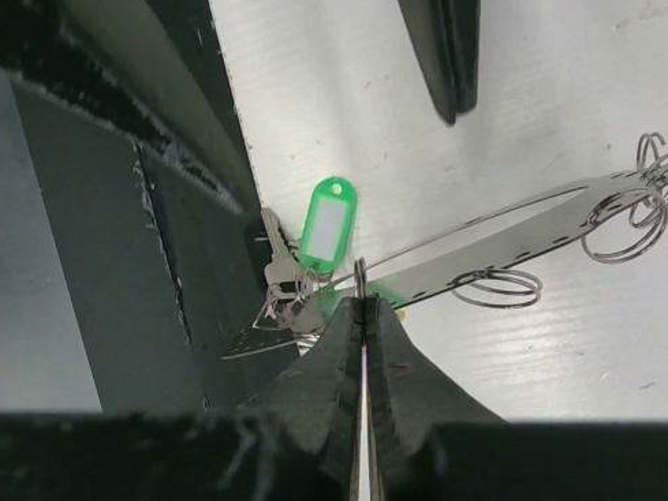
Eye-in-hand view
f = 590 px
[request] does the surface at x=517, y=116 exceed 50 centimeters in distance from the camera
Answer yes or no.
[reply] no
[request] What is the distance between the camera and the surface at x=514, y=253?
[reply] 28.0 centimeters.
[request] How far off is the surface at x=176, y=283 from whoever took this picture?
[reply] Its depth is about 32.9 centimeters.
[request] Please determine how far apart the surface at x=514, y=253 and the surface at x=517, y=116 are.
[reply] 6.5 centimeters
